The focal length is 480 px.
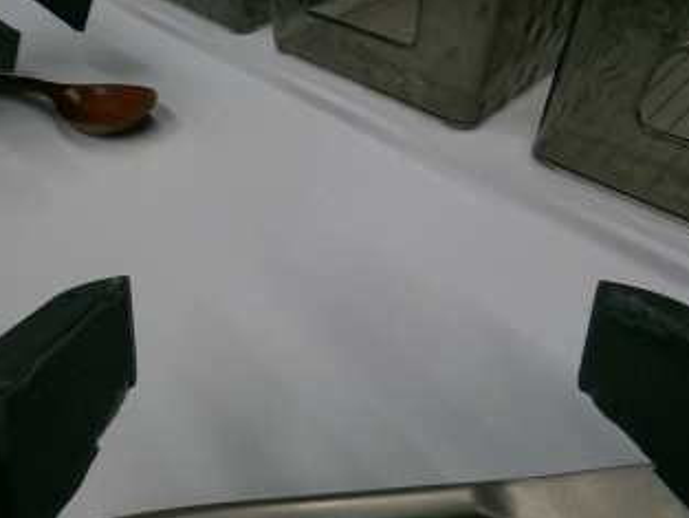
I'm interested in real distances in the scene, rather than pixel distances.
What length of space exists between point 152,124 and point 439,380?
7.96 inches

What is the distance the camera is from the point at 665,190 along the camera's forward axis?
0.626 ft

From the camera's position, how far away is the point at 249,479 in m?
0.13

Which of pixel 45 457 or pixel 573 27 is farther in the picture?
pixel 573 27

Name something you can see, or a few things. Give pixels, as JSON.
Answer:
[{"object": "steel handle", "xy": [392, 508]}]

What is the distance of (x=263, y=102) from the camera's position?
0.26 m

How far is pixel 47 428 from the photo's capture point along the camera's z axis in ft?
0.20

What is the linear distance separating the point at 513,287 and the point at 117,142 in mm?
206

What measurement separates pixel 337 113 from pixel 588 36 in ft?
0.38

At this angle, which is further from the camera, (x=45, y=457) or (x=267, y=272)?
(x=267, y=272)

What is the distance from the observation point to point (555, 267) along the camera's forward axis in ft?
0.57

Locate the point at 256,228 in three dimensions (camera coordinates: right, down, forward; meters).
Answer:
(-0.037, -0.013, 0.196)

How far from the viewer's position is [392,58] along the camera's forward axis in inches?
9.44

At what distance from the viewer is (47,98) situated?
0.915 ft

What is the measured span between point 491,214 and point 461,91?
6.8 cm

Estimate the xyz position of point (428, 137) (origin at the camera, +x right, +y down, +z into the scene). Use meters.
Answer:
(0.039, -0.057, 0.231)

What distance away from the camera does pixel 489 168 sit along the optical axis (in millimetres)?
213
